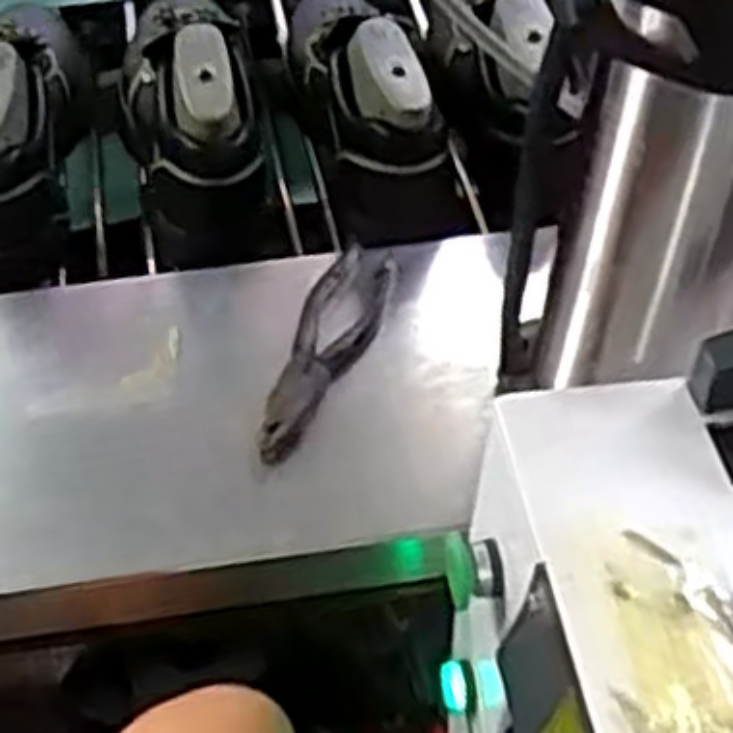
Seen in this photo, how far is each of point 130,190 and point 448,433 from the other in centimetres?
82.8

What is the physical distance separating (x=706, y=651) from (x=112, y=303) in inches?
18.91

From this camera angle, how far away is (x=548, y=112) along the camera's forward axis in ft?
2.12

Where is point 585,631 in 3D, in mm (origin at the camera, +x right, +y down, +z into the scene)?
(90, 110, 545)

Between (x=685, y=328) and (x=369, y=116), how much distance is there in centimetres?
30.1

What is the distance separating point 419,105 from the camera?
872 mm

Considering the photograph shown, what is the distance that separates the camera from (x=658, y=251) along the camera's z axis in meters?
0.66

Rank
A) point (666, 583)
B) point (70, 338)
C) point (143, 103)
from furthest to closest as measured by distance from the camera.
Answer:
point (143, 103), point (70, 338), point (666, 583)

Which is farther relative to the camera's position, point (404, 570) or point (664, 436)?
point (404, 570)

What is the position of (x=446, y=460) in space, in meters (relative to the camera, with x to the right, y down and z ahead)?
(0.048, 0.057, 0.782)

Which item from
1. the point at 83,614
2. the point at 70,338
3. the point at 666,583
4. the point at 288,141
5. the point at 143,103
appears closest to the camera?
the point at 666,583

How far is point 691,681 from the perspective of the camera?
53.4 cm

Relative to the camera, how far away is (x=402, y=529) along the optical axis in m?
0.75

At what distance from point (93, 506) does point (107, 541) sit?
0.088ft

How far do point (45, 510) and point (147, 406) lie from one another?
0.10 metres

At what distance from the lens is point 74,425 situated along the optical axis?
791 millimetres

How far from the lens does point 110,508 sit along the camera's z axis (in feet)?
2.46

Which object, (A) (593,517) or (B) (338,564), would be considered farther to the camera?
(B) (338,564)

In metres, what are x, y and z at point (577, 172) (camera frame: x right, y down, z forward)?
(0.113, -0.104, 0.676)

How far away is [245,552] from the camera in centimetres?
74.1

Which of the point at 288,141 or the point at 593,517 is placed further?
the point at 288,141

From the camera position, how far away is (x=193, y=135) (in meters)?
0.87

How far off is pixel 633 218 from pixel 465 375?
0.683 feet
